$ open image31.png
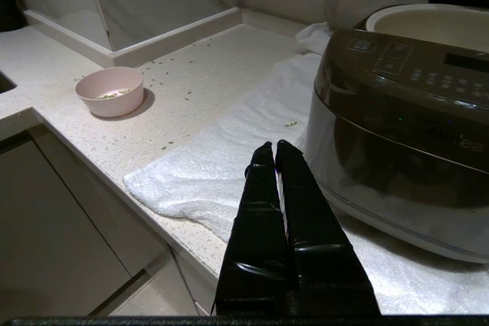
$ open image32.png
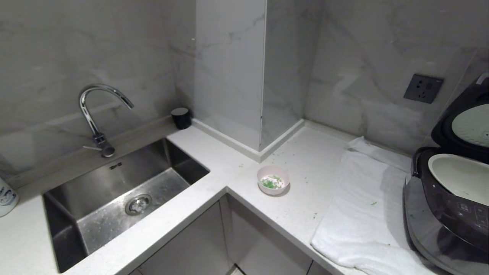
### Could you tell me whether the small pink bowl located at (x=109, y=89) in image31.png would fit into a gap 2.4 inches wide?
Nope

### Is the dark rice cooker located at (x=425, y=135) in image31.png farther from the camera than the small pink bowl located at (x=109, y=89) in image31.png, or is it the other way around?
The small pink bowl

